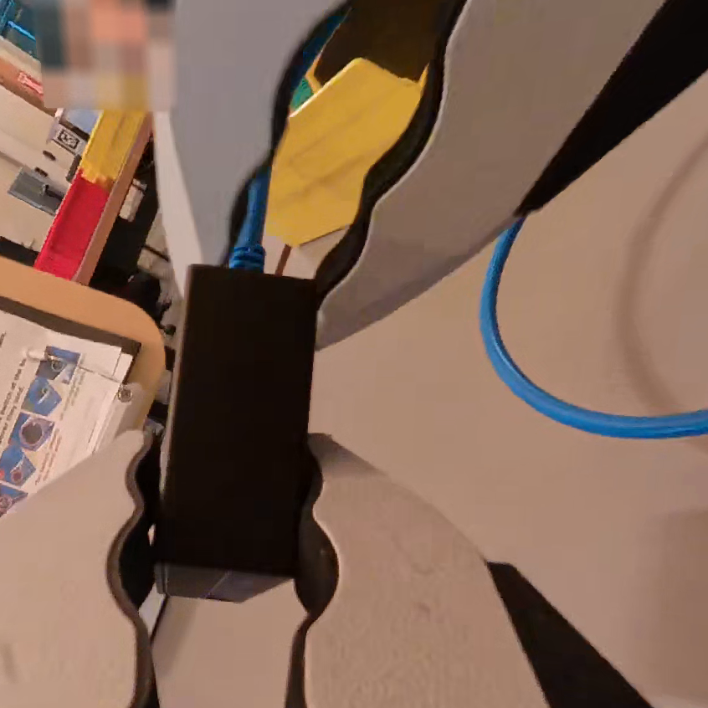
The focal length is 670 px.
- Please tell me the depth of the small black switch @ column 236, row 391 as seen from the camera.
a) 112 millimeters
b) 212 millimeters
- a) 112 millimeters
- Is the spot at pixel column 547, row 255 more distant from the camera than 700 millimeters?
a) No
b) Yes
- a) No
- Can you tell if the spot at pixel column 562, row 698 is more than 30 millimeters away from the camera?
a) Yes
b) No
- a) Yes
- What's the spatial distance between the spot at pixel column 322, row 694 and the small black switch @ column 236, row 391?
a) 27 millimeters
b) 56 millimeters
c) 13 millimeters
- b) 56 millimeters
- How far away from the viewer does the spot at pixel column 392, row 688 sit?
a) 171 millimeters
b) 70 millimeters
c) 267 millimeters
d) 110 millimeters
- b) 70 millimeters
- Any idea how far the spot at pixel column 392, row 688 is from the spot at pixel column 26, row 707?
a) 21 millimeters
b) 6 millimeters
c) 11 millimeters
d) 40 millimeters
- d) 40 millimeters
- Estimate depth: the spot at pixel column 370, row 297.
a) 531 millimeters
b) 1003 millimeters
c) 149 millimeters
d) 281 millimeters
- c) 149 millimeters
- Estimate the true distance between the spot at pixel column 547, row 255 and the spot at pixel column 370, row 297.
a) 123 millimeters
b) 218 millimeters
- b) 218 millimeters
